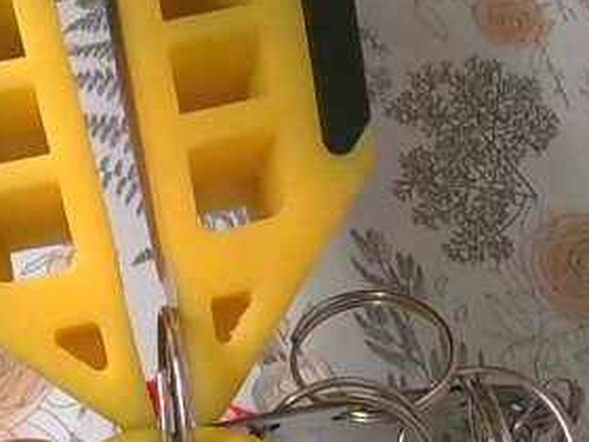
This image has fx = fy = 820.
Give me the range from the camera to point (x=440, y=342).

About 26.7 centimeters.

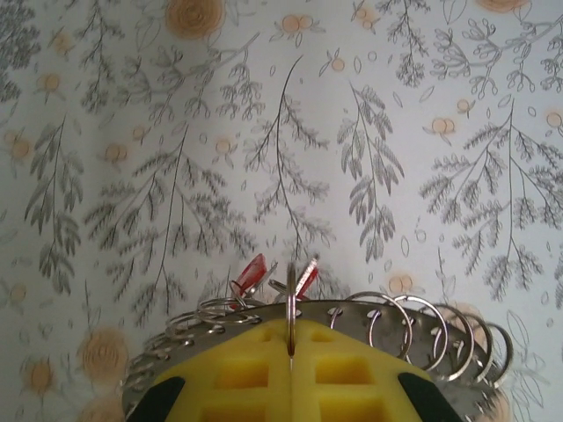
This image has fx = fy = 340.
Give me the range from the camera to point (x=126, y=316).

About 19.6 centimeters.

